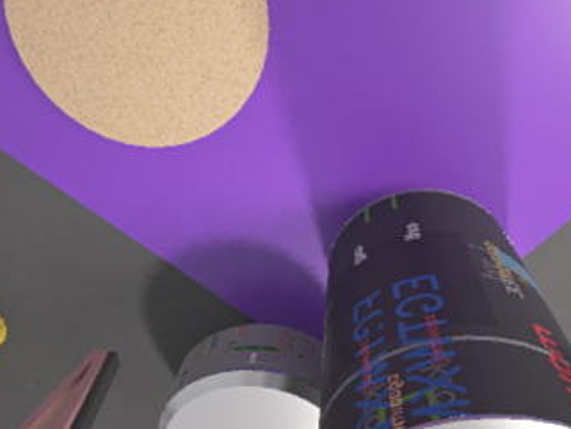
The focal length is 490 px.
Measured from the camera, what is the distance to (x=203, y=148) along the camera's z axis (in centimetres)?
18.9

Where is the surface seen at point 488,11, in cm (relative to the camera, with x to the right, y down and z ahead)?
(6.8, -6.8, 15.3)

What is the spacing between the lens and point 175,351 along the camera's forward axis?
0.793 feet

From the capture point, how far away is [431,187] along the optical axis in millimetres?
185

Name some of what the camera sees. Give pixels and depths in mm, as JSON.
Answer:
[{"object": "coaster", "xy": [136, 8], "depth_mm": 163}, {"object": "can", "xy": [456, 378], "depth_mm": 102}]

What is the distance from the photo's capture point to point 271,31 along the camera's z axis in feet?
0.54

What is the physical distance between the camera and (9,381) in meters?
0.26

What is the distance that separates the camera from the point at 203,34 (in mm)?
164

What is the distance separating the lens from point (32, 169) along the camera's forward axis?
0.20m

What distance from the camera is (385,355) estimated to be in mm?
117

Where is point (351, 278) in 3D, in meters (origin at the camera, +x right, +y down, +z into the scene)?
(0.021, 0.020, 0.156)
